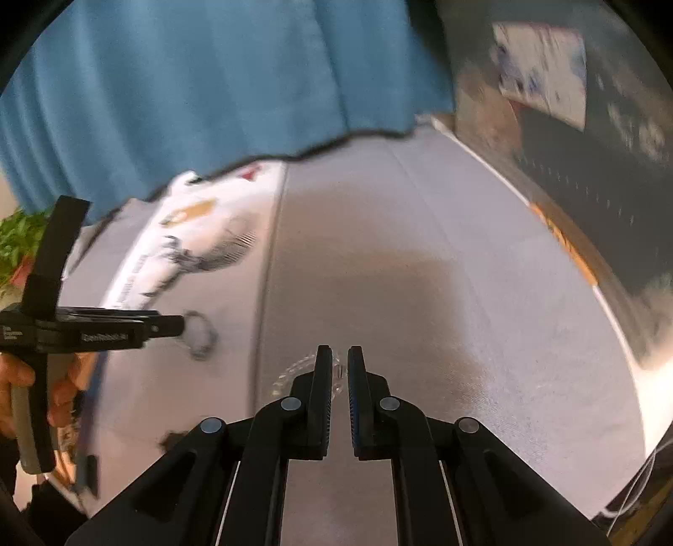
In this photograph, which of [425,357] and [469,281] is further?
[469,281]

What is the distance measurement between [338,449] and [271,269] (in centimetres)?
19.0

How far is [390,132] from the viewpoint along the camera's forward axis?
502mm

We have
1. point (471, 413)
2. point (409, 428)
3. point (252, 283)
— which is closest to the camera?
point (409, 428)

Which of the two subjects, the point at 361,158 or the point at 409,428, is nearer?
the point at 409,428

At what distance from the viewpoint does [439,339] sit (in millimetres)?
189

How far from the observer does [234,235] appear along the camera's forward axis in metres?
0.330

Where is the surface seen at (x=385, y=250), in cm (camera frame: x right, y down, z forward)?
(4.9, -3.5, 26.2)

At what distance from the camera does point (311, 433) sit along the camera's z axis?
0.063 meters

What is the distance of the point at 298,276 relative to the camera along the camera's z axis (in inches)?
10.14

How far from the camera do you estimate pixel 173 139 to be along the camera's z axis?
0.444 metres

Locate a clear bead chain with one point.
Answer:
(294,372)

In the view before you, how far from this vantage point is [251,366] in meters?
0.202

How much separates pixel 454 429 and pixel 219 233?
365 millimetres

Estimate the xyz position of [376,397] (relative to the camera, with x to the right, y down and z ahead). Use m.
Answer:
(0.013, 0.036, 0.077)

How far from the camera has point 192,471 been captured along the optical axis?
43 millimetres

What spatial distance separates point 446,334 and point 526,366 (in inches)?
2.93

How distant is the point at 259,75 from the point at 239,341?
41.4 centimetres
